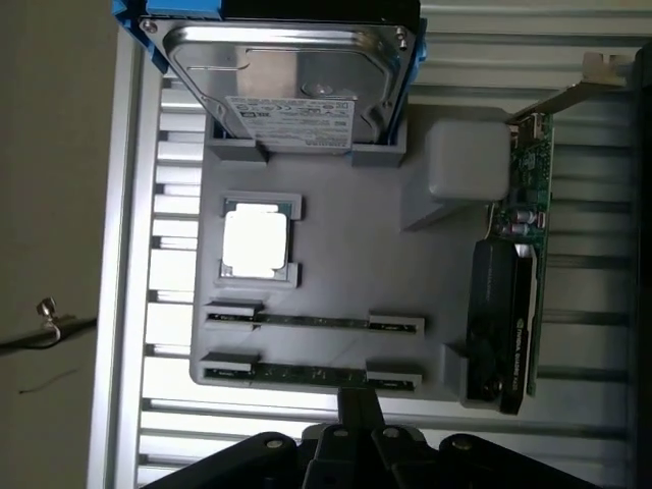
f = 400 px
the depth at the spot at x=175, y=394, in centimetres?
It's roughly 28.7cm from the lens.

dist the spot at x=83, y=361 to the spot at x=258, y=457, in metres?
Around 1.254m.

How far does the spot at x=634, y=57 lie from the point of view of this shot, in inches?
Close to 11.1in.

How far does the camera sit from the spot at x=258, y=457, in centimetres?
9.4cm, roughly.

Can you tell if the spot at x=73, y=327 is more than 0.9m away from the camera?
no

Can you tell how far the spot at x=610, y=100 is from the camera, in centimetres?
28.2cm.

